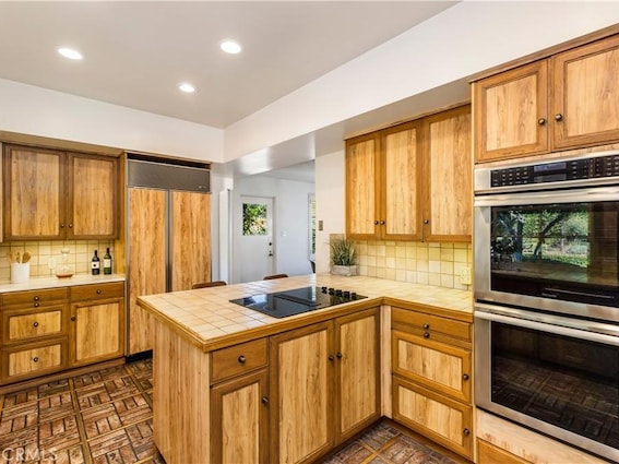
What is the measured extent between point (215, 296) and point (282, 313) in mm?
668

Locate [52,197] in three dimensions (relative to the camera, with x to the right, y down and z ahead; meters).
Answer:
(-2.65, -0.36, 3.20)

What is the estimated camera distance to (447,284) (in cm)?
255

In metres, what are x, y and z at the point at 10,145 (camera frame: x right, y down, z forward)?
(-2.87, -0.83, 2.98)

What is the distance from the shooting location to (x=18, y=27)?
201 centimetres

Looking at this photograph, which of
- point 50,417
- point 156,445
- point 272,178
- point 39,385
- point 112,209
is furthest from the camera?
point 272,178

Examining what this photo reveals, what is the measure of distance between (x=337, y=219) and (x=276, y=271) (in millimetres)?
3894

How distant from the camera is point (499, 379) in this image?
5.58 feet

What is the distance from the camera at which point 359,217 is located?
297 centimetres

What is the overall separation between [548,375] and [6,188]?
14.5 ft

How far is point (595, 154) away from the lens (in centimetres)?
137

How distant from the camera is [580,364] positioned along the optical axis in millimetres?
1434

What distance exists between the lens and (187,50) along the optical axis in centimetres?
226

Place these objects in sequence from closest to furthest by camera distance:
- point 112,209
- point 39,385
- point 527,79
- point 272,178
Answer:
1. point 527,79
2. point 39,385
3. point 112,209
4. point 272,178

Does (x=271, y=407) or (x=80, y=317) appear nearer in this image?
(x=271, y=407)

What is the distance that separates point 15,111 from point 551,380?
432 cm

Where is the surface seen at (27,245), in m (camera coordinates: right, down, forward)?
(-3.00, 0.14, 3.31)

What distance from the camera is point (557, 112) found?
1477 millimetres

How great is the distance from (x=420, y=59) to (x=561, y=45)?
734mm

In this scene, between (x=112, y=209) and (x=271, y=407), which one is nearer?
(x=271, y=407)

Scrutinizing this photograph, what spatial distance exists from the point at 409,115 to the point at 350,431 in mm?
2264

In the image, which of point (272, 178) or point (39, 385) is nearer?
point (39, 385)

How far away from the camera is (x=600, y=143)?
4.47 feet
